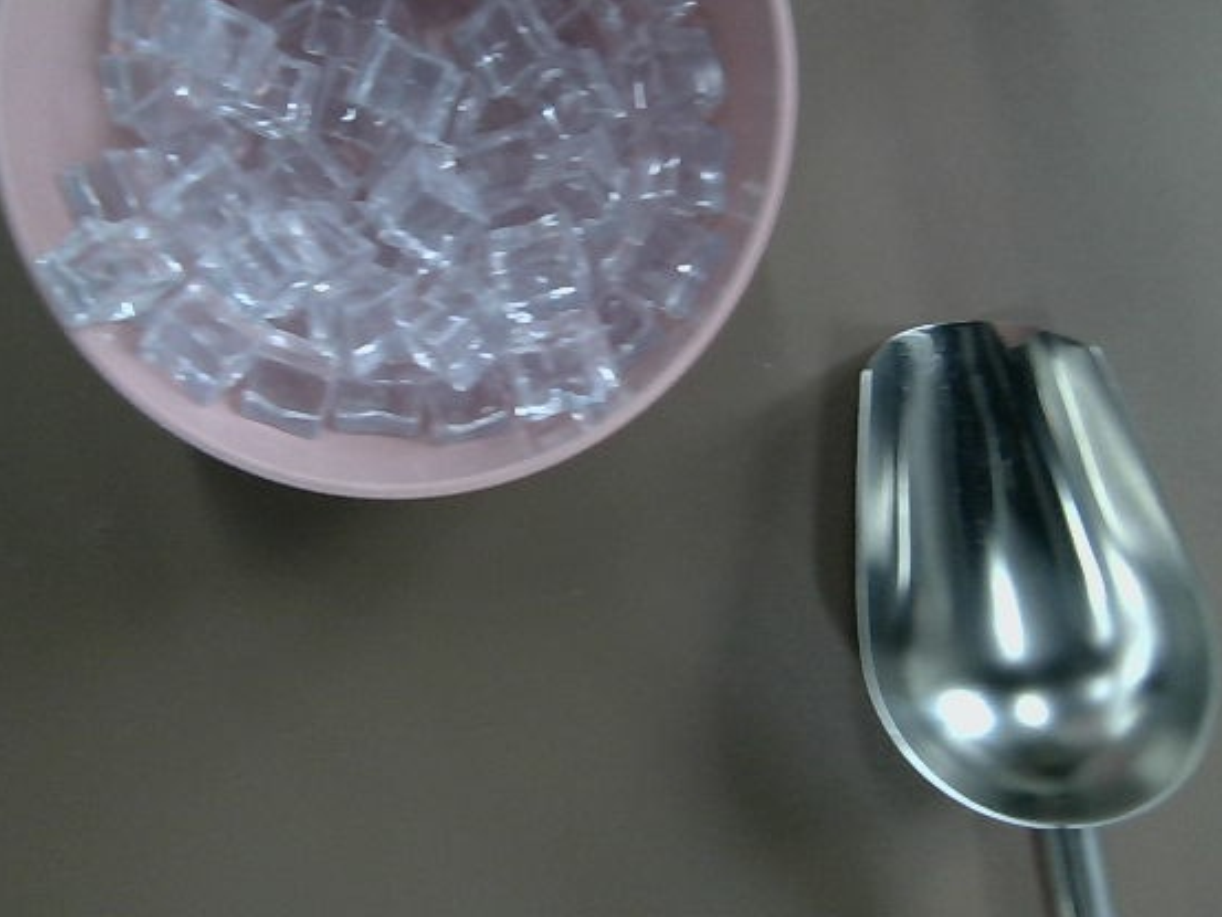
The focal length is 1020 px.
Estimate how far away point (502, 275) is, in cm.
31.2
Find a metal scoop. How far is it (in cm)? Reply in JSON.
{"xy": [1037, 650], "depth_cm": 31.2}
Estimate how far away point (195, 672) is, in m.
0.36
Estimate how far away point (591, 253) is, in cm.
30.7
